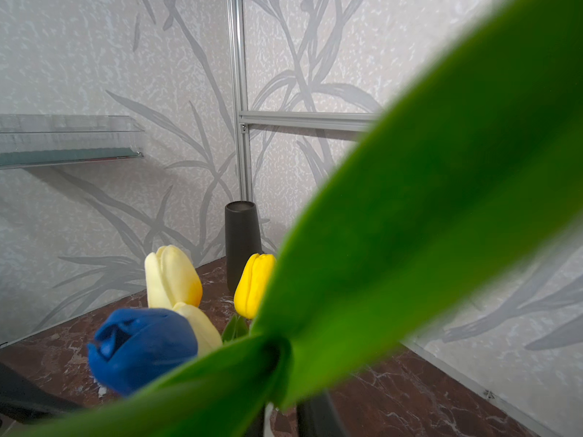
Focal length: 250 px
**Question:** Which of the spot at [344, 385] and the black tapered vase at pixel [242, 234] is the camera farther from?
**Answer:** black tapered vase at pixel [242, 234]

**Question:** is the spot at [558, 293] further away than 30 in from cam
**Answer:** no

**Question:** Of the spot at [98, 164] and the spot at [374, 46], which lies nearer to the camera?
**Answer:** spot at [374, 46]

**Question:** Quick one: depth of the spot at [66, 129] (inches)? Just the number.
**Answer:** 19

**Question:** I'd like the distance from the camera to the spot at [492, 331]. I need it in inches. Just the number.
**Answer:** 17

